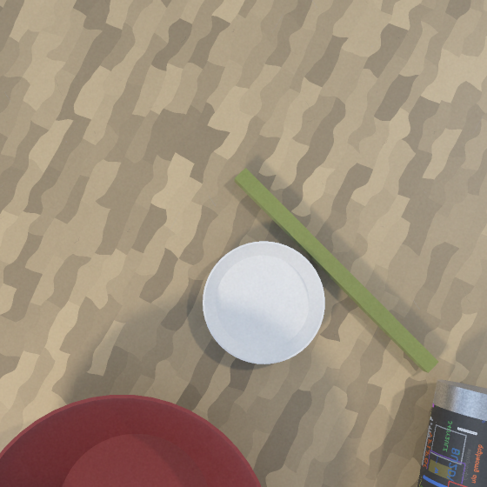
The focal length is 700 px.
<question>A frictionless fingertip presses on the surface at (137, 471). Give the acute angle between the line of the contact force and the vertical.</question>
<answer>0 degrees.</answer>
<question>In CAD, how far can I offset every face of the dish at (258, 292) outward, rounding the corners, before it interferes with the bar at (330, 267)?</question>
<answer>7 millimetres.</answer>
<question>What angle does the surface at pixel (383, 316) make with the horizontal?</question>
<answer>0 degrees.</answer>
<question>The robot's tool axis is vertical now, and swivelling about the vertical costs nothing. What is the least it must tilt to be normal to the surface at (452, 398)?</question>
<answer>62 degrees.</answer>
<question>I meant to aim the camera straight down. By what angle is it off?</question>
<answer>4 degrees.</answer>
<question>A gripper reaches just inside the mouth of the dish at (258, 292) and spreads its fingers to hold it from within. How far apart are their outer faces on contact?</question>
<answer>77 millimetres.</answer>
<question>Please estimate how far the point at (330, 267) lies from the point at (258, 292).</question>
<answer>50 millimetres.</answer>
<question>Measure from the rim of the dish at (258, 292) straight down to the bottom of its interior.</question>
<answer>14 millimetres.</answer>
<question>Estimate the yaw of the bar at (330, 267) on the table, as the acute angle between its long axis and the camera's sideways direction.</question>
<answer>45 degrees.</answer>
